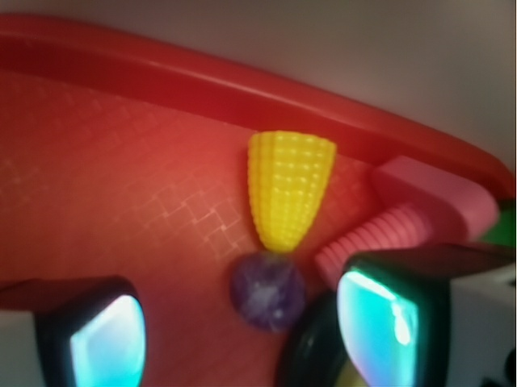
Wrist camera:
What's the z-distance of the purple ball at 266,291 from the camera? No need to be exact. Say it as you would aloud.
Eight centimetres.

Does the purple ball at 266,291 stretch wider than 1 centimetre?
Yes.

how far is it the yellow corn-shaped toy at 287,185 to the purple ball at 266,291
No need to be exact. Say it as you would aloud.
Four centimetres.

